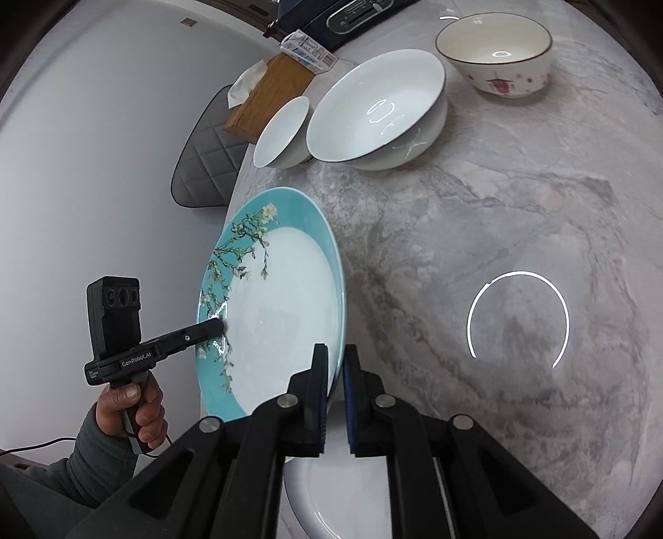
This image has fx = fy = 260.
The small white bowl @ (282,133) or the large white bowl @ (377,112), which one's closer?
large white bowl
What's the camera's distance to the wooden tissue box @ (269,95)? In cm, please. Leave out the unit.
36.5
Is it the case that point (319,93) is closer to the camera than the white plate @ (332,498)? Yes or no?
no
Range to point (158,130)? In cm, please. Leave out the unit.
65.6
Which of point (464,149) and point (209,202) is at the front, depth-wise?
point (464,149)
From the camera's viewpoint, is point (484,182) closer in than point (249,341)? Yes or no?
yes
